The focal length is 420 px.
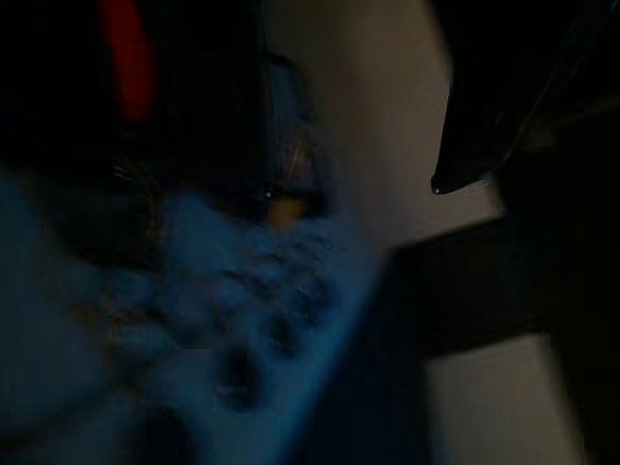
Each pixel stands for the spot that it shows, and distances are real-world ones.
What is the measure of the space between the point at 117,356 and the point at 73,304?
19 millimetres

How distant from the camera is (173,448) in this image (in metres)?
0.122

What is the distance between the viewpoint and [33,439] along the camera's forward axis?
0.279ft

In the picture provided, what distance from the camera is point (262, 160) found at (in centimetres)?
8.6

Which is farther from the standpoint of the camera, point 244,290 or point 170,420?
point 244,290

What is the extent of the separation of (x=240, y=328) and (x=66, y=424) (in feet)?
0.307

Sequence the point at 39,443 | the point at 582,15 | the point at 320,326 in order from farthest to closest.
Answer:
the point at 320,326 → the point at 39,443 → the point at 582,15

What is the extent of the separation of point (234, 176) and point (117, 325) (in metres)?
0.058

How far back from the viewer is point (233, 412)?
0.524 feet

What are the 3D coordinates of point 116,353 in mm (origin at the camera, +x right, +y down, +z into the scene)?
(-52, 33, 111)

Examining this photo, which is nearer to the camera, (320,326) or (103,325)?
(103,325)

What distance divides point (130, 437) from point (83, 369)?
0.023 meters

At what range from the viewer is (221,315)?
17.1 cm

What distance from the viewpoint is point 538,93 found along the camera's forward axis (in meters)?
0.068

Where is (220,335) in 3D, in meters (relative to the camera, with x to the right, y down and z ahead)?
(-0.036, 0.042, 0.166)

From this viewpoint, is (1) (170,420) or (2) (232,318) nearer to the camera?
(1) (170,420)

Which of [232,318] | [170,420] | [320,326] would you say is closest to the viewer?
[170,420]

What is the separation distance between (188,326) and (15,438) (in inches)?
2.61

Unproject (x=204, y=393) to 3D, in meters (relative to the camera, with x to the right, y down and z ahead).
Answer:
(-0.037, 0.057, 0.145)

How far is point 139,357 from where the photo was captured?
118 millimetres

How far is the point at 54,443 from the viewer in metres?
0.089

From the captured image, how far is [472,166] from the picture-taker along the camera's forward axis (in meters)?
0.087
